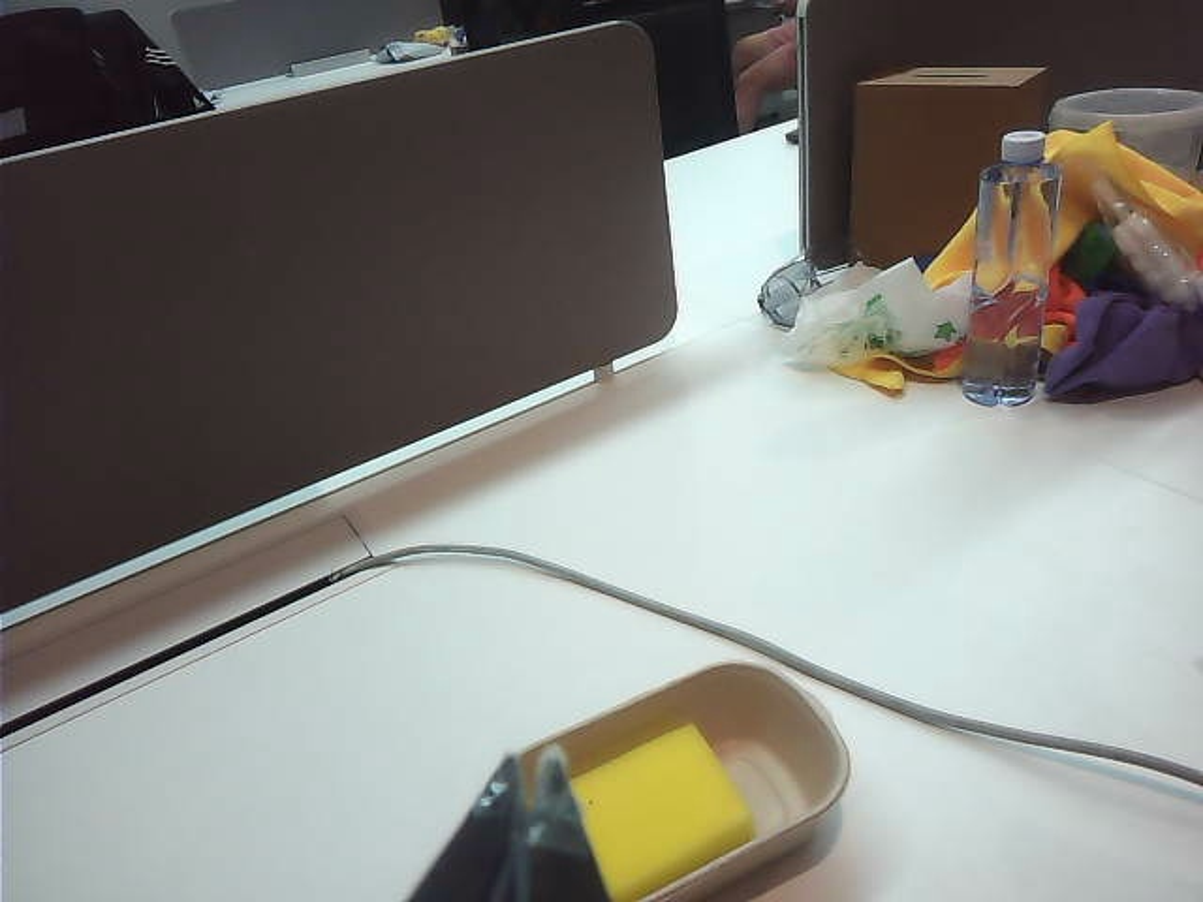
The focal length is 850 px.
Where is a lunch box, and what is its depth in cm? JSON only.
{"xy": [812, 743], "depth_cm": 47.8}
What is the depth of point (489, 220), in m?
0.767
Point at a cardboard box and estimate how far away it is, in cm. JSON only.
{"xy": [940, 153], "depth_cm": 92.2}
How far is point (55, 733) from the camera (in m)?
0.597
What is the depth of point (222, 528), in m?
0.797
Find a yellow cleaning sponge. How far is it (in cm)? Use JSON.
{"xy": [658, 810], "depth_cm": 45.4}
